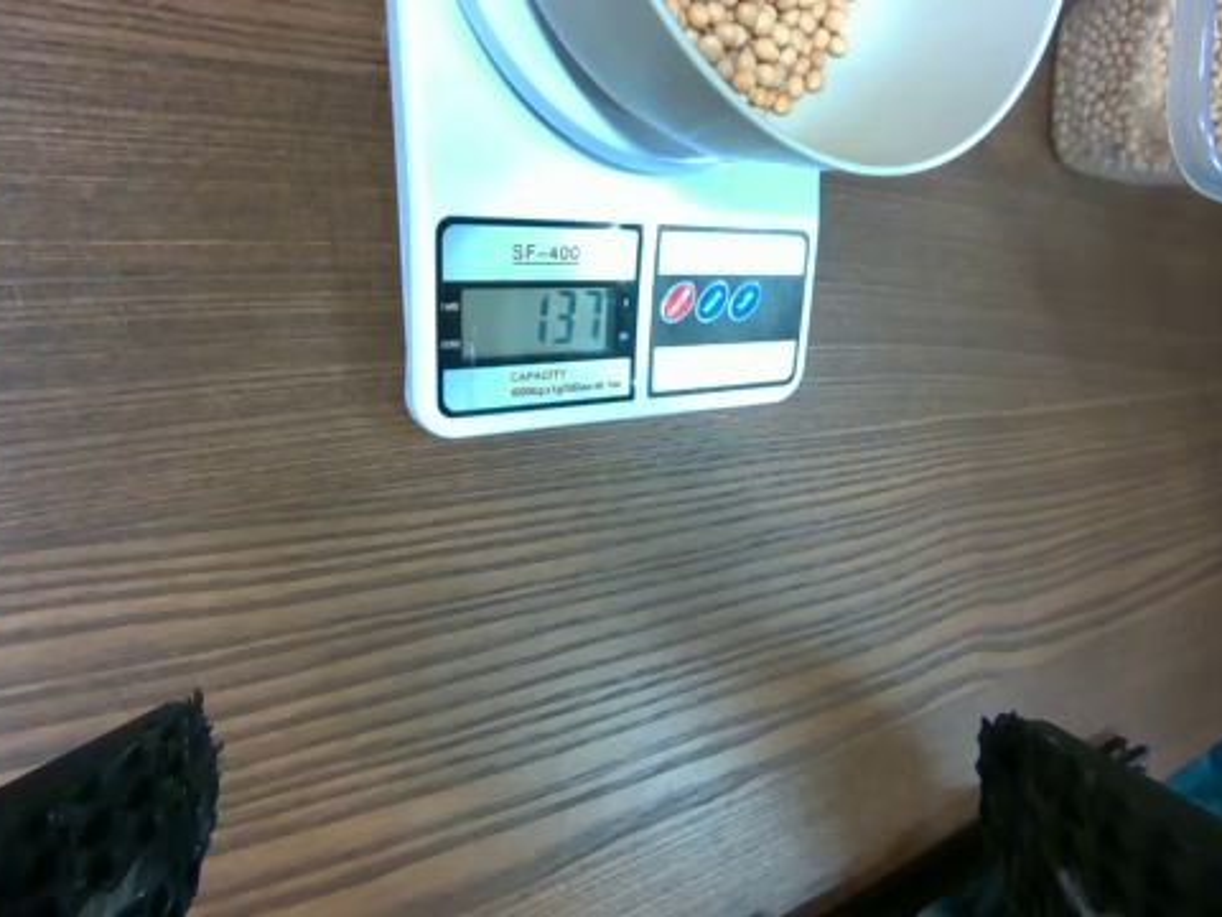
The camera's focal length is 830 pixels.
The scale at pixel x=607, y=253 stays put; if you carried the bowl at pixel x=930, y=75 there, would you move it right or left across the image?
=> left
To end up at the bowl at pixel x=930, y=75, should the display be nudged left or right?
=> right
in the picture, is the bowl at pixel x=930, y=75 down or up relative to the display?
=> up
Image-space vertical direction of the bowl at pixel x=930, y=75 relative to the scale at pixel x=607, y=253: up or down?
=> up
Is a gripper opening of 0.8 centimetres too small to fit around the display? Answer yes or no.
=> Yes
